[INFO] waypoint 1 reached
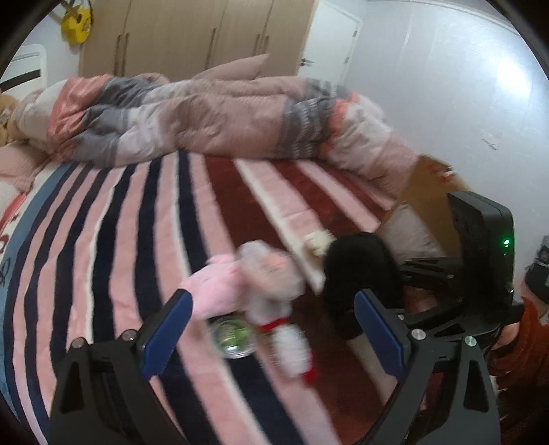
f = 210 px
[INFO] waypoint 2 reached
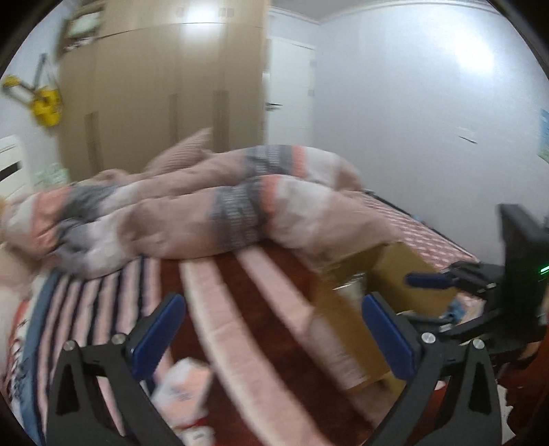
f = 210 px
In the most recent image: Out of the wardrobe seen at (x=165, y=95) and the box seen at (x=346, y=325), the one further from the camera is the wardrobe.
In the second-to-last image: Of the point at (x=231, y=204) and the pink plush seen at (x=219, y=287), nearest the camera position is the pink plush seen at (x=219, y=287).
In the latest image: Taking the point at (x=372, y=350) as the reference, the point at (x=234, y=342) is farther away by 6 inches.
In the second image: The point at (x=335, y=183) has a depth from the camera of 30 inches.
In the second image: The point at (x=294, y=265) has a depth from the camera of 20 inches.
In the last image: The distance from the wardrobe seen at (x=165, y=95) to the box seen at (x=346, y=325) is 81 inches.
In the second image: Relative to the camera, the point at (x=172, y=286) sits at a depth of 18 inches.
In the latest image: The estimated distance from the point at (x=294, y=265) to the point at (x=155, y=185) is 19 inches.
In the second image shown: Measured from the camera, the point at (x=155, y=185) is 23 inches away.
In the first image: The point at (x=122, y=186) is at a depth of 13 inches.
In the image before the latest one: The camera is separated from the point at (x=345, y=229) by 14 inches.
